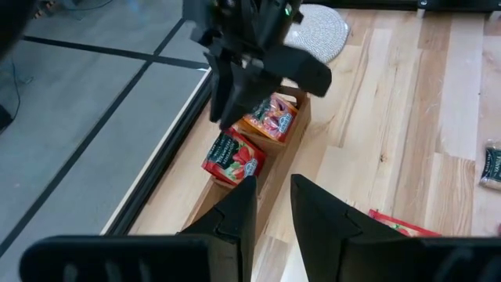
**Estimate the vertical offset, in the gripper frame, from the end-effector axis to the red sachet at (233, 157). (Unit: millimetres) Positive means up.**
-73

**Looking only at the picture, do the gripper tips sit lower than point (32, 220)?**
no

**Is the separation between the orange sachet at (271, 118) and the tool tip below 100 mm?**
no

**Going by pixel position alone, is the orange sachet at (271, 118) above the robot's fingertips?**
yes

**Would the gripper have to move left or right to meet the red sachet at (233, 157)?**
left

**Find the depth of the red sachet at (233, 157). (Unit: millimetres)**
327

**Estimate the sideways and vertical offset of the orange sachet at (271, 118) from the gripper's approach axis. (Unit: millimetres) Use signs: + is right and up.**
15, -31

